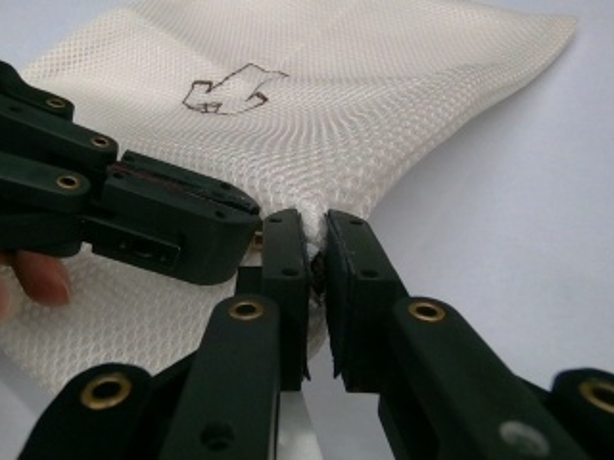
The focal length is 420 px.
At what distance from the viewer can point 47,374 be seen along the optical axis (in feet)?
0.456

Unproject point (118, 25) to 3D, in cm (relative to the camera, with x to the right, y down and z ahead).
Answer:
(-13.7, -14.8, 29.1)

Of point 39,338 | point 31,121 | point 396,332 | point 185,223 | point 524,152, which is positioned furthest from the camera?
point 524,152

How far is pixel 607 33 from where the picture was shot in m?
0.285

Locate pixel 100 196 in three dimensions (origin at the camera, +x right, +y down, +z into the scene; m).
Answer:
(-0.056, -0.009, 0.109)

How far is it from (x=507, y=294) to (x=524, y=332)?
1.6cm

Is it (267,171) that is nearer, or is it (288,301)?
(288,301)

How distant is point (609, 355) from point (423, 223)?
0.080 metres

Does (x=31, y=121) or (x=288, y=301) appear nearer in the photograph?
(x=288, y=301)

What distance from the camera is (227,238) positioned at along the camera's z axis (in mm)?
94

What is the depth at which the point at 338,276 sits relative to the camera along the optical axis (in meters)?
0.087

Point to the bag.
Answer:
(330, 106)

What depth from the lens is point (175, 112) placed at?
0.243m

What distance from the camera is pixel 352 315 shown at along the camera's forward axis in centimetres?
7.7

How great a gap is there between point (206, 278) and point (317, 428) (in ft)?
0.225

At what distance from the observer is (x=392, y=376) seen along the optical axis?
0.249ft

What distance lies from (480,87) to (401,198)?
63 mm

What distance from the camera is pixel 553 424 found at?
0.164 feet
